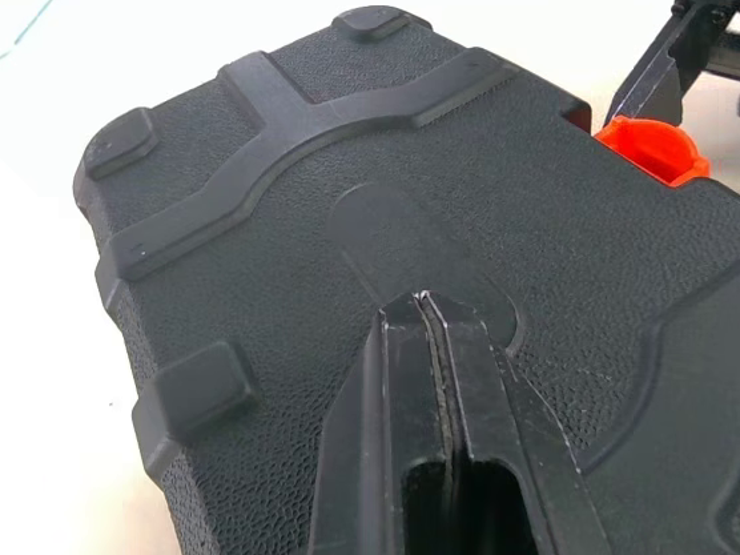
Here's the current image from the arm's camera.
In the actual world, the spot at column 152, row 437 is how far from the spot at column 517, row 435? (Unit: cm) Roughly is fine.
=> 8
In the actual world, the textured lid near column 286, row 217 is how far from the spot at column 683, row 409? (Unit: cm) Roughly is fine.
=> 10
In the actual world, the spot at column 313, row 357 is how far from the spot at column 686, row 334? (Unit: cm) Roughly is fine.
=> 8
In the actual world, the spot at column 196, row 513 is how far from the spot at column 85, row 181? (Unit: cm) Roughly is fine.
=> 12
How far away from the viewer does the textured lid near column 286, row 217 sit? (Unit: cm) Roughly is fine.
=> 14
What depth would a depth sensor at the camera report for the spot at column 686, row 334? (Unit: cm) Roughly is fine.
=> 10
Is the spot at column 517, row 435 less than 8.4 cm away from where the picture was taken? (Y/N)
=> Y
